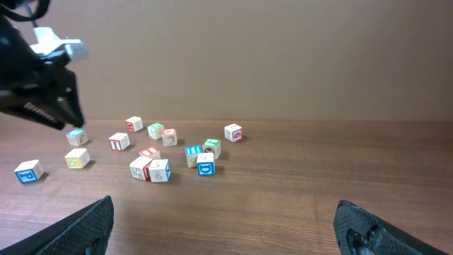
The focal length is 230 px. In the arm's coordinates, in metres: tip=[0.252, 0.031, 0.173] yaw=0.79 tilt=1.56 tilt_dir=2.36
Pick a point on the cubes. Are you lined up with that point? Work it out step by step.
Cubes: pixel (206, 165)
Where the gripper would land, going straight down: below the image
Offset right in the image: about -0.043 m
Offset up in the image: about 0.269 m
Image right, in the arm's axes = (cos(yaw), sin(yaw)) = (cos(0.79), sin(0.79)) = (0.704, 0.710)
Image up, in the arm's axes = (-sin(yaw), cos(yaw)) = (-0.710, 0.704)
Move = offset right * image right + offset up * image up = -0.043 * (0.704, 0.710) + 0.269 * (-0.710, 0.704) = (-0.221, 0.159) m
New position = tip + move = (0.252, 0.031) + (-0.221, 0.159) = (0.031, 0.190) m
Length of the move = sqrt((-0.221)^2 + 0.159^2) = 0.272 m
Lined up (within 0.02 m)? 0.272 >= 0.02, so no
